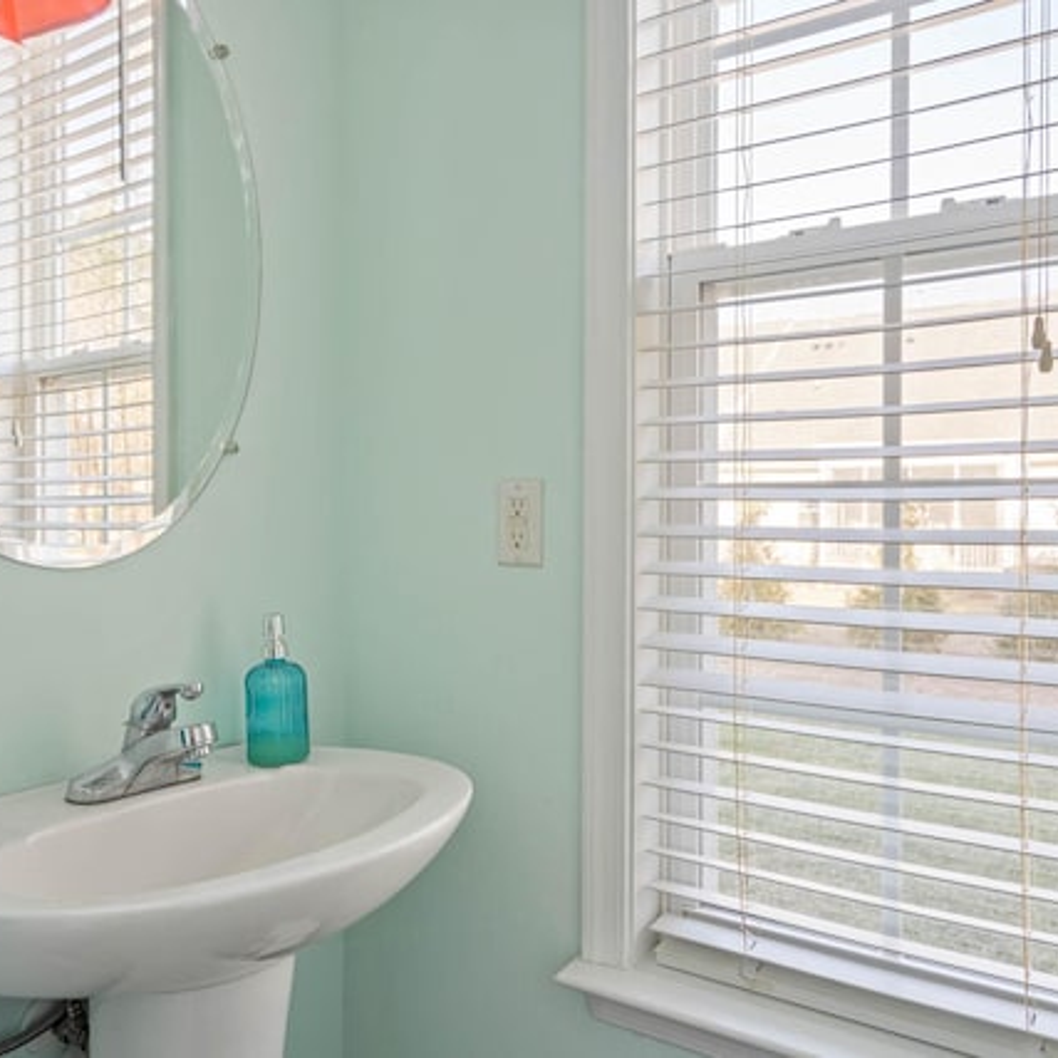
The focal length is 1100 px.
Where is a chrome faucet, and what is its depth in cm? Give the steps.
Pixel: (149, 749)
Endpoints: (75, 804), (201, 692)
Size in the image = √((201 − 75)² + (804 − 692)²) = 169 px
Actual size ≈ 17.9 cm
Distance from the camera = focal length × actual size / size in the image = 1100 × 17.9 / 169 = 116.5 cm
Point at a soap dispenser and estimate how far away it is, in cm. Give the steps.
Pixel: (276, 702)
Endpoints: (276, 615), (278, 766)
Size in the image = √((278 − 276)² + (766 − 615)²) = 151 px
Actual size ≈ 17.6 cm
Distance from the camera = focal length × actual size / size in the image = 1100 × 17.6 / 151 = 128.2 cm
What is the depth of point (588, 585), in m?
1.298
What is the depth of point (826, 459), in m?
1.197
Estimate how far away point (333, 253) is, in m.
1.514
